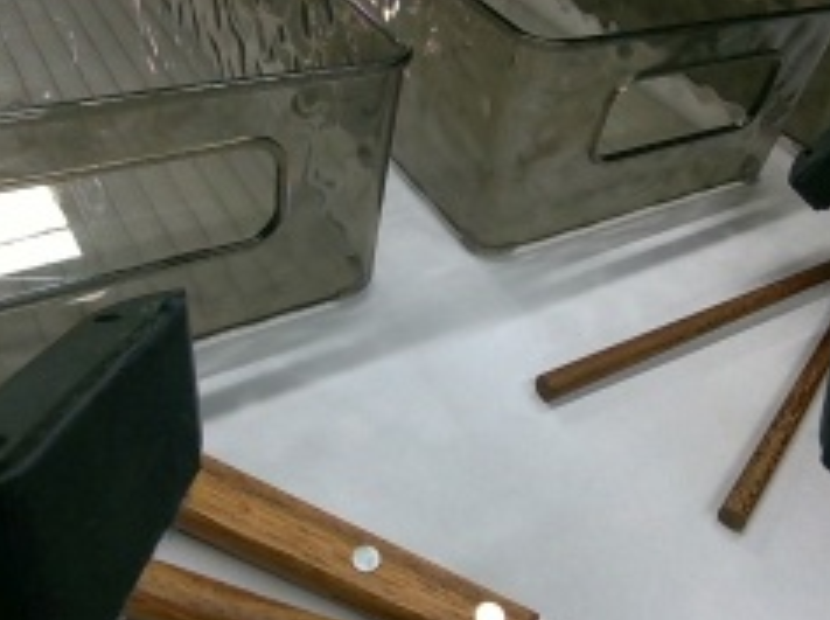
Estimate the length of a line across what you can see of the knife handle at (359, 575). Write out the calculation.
Actual size ≈ 1.4 cm
Edge pixels: (345, 604), (377, 538)
Size in pixels = √((377 - 345)² + (604 - 538)²) = 73 px
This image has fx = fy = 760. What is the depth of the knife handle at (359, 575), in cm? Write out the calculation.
Depth = focal length · actual size / size in pixels = 760 · 1.4 / 73 = 14.6 cm
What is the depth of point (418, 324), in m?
0.22
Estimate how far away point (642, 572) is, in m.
0.17
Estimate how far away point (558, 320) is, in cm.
23.5
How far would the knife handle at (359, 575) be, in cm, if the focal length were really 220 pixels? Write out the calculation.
Depth = focal length · actual size / size in pixels = 220 · 1.4 / 73 = 4.2 cm
